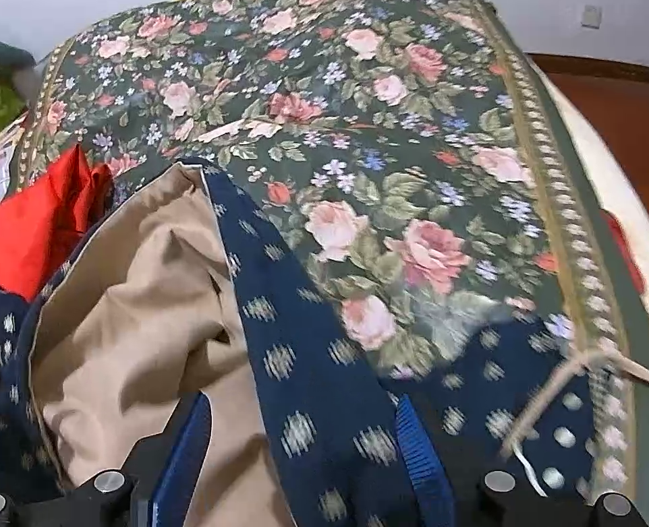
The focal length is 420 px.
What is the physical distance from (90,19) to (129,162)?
115.8 centimetres

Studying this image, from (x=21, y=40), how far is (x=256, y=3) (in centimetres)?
132.0

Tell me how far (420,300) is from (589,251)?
14.1 centimetres

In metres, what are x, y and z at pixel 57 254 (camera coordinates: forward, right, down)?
(0.313, -0.235, -0.013)

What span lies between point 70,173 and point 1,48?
1384 millimetres

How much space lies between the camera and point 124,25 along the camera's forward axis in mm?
539

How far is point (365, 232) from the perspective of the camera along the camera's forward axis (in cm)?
28.5

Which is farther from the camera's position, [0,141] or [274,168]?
[0,141]

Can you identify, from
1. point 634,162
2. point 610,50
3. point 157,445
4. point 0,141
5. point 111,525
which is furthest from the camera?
point 610,50

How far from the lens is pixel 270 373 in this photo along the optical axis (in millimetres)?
134

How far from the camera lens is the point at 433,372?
0.215 m

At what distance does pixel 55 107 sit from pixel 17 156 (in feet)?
0.315

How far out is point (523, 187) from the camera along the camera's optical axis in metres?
0.326

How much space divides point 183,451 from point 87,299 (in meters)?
0.158

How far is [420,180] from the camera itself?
0.304m

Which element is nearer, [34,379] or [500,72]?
[34,379]

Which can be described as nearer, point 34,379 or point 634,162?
point 34,379

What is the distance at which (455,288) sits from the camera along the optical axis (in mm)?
256

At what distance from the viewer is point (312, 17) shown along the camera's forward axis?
48.0 centimetres

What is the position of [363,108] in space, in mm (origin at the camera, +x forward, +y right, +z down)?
(400, 40, -158)

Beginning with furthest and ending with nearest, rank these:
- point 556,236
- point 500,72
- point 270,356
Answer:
1. point 500,72
2. point 556,236
3. point 270,356

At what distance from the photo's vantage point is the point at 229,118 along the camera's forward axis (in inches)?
17.07

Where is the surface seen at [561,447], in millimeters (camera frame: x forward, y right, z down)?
(160, 115, 84)
